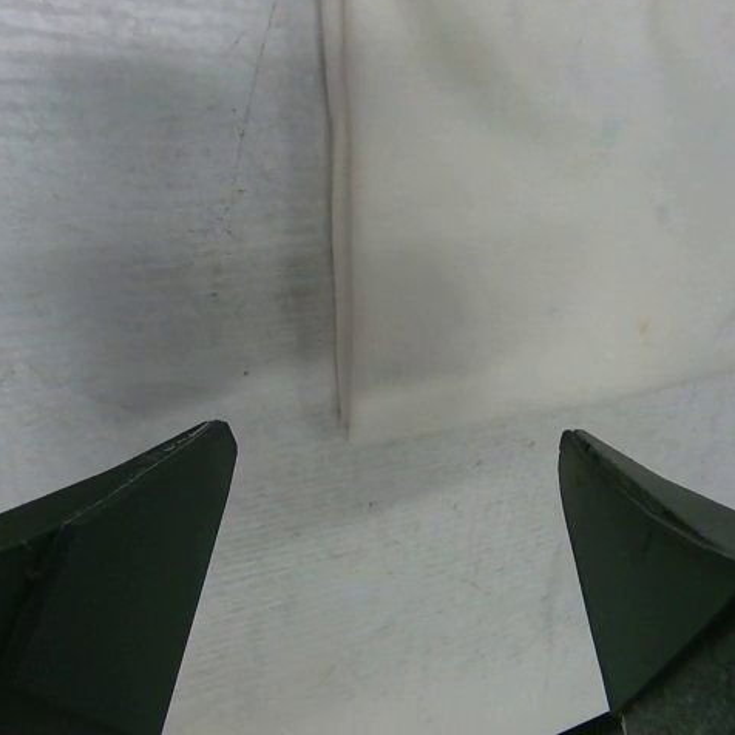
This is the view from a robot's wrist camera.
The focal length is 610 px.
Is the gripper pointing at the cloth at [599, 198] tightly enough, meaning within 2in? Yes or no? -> no
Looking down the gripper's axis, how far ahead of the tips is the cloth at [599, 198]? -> 10cm
